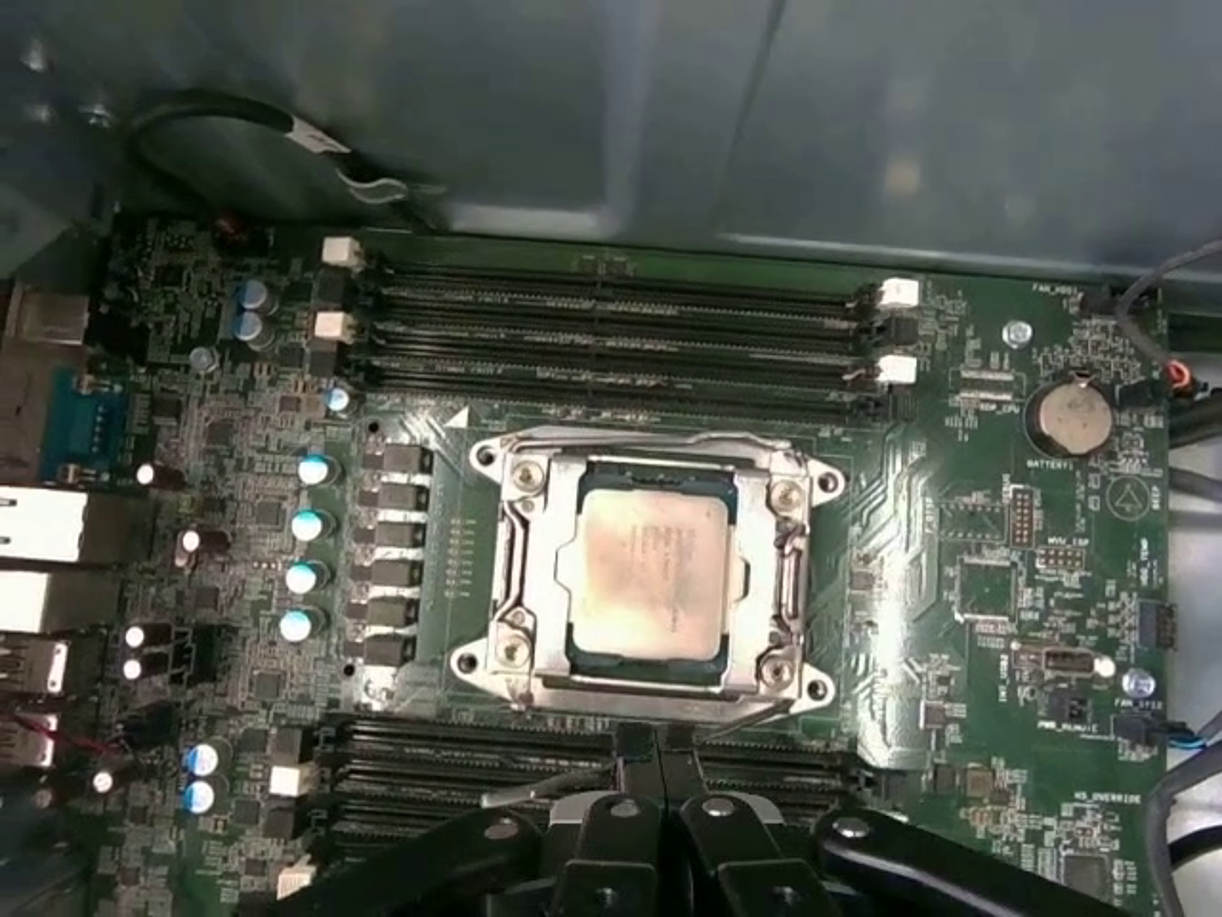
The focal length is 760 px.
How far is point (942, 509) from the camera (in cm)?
20.8
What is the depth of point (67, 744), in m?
0.19
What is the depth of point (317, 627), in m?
0.20
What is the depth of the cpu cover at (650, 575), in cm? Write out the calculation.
Real size ≈ 8.3 cm
Opposite edges: (495, 569), (808, 583)
Size in pixels = √((808 − 495)² + (583 − 569)²) = 313 px
Depth = focal length × real size ÷ size in pixels = 760 × 8.3 ÷ 313 = 20.2 cm
